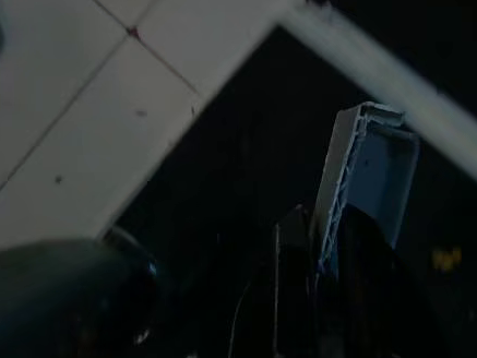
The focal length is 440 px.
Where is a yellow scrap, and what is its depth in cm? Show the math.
Pixel: (442, 259)
Edges: (431, 259), (461, 259)
Apparent size = 461 - 431 = 30 px
True size ≈ 4.3 cm
Distance = focal length * true size / apparent size = 440 * 4.3 / 30 = 63.1 cm
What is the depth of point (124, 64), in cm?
75.2
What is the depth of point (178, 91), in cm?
73.0
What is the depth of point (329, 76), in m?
0.687
